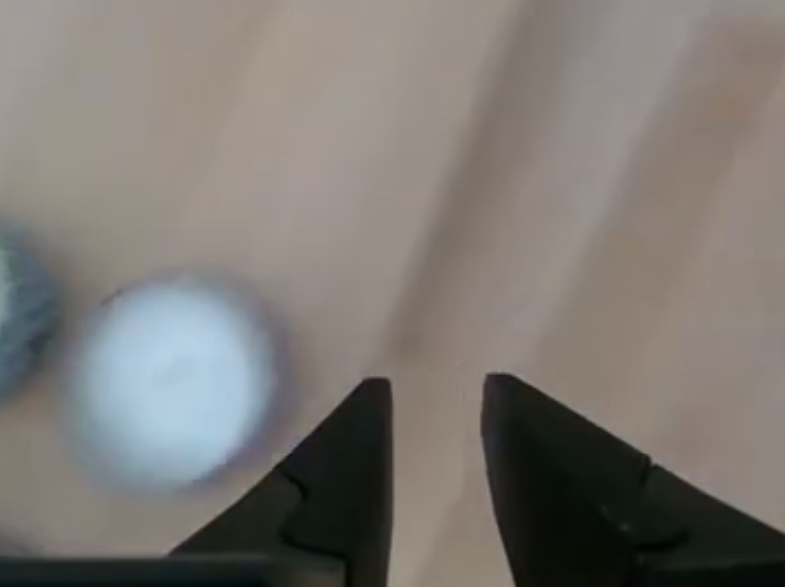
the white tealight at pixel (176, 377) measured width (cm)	5.5
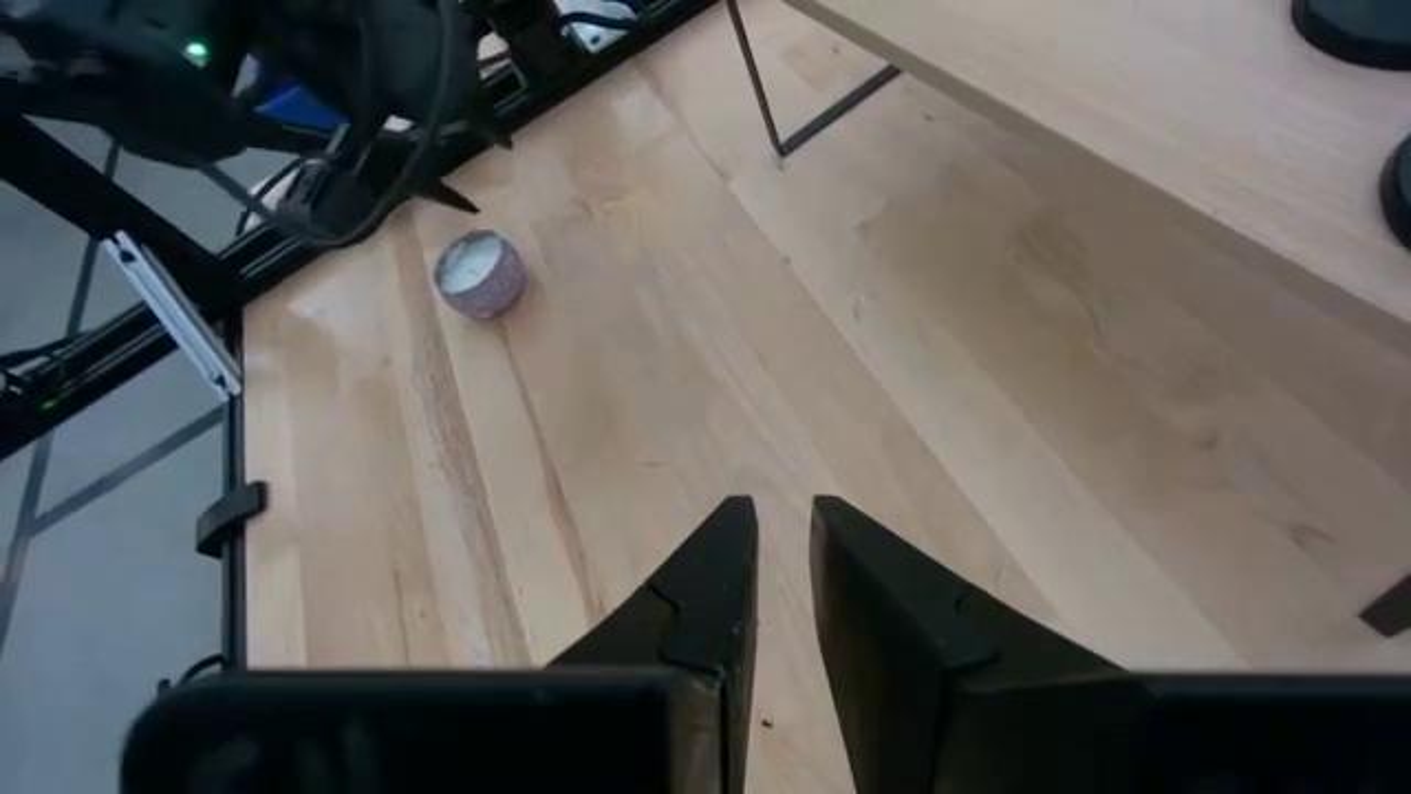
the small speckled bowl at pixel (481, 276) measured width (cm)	5.9
